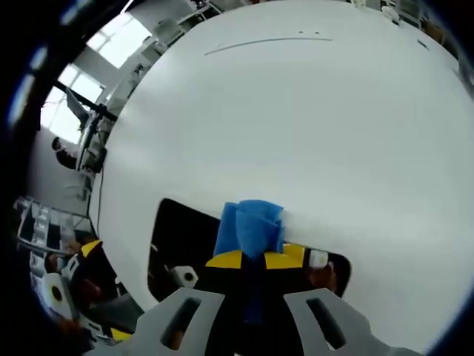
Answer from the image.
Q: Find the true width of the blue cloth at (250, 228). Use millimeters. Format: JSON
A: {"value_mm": 50}
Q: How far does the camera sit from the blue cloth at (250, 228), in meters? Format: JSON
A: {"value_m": 0.105}
